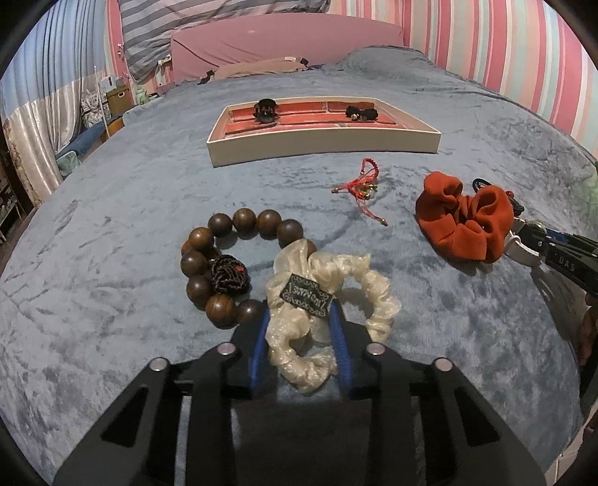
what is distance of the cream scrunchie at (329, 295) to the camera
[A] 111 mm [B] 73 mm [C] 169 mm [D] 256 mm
[A] 111 mm
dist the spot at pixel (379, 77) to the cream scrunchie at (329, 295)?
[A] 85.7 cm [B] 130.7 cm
[B] 130.7 cm
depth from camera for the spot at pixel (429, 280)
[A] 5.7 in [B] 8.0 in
[A] 5.7 in
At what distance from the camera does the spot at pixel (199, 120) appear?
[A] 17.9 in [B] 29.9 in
[A] 17.9 in
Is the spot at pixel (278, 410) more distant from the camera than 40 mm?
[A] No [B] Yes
[B] Yes
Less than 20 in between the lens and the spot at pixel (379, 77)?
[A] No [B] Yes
[A] No
